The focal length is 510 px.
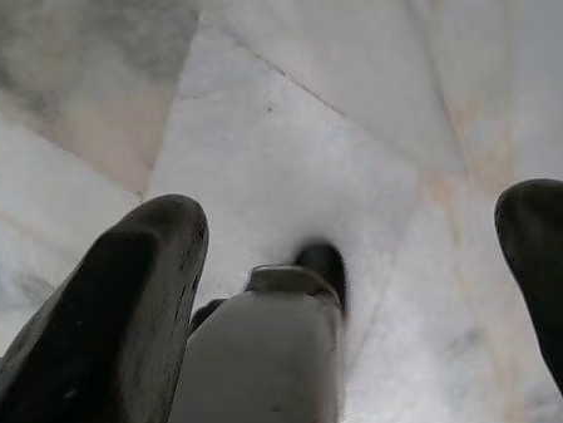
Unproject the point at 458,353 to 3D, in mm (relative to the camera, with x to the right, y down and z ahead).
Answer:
(212, 170, 601)

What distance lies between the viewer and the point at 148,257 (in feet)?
0.223

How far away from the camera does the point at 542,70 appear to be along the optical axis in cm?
58.1

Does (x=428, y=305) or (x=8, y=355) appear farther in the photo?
(x=428, y=305)

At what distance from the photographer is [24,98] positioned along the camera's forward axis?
65.1cm

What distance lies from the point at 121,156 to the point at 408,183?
13.97 inches

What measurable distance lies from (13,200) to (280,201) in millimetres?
349

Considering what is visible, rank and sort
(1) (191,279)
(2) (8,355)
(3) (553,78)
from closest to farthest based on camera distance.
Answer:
(2) (8,355), (1) (191,279), (3) (553,78)

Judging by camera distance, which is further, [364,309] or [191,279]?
[364,309]

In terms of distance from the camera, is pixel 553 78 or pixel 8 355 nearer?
pixel 8 355

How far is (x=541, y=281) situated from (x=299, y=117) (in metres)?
0.542

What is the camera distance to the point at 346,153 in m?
0.607

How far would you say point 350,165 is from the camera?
0.607m

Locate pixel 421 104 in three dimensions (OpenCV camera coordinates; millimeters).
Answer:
(165, -125, 597)

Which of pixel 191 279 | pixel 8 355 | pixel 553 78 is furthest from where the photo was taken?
pixel 553 78

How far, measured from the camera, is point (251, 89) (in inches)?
24.29

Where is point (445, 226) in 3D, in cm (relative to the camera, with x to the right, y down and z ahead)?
(19.4, 1.8, 59.7)

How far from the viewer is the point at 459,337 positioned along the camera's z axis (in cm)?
60.0

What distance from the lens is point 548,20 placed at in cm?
58.0

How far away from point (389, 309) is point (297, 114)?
25.9 centimetres

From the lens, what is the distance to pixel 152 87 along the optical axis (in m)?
0.630

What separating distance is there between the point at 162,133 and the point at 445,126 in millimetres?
342

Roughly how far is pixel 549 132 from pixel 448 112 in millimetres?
117
